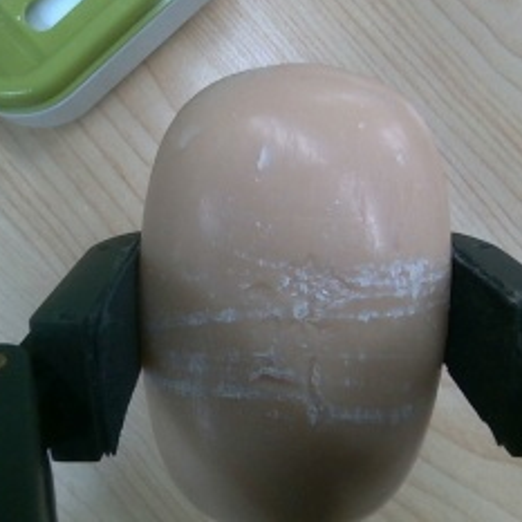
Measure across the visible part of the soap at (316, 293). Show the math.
Real size ≈ 5.4 cm
Opposite edges: (142, 293), (446, 293)
Size in pixels = 446 − 142 = 304 px
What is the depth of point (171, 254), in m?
0.083
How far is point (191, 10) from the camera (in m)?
0.150
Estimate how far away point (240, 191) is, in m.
0.078
